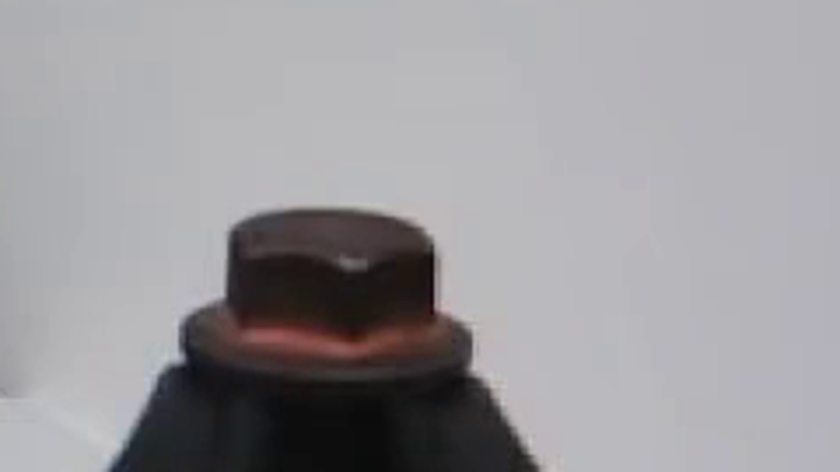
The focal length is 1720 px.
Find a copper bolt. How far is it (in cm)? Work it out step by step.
Location: (323, 302)
Edge pixels: (325, 211), (325, 382)
Size in pixels = 382 - 211 = 171 px
Actual size ~ 1.2 cm
Distance from the camera = focal length * actual size / size in pixels = 1720 * 1.2 / 171 = 12.1 cm
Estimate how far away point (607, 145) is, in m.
0.665
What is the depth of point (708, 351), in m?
0.650
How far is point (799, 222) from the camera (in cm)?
62.8
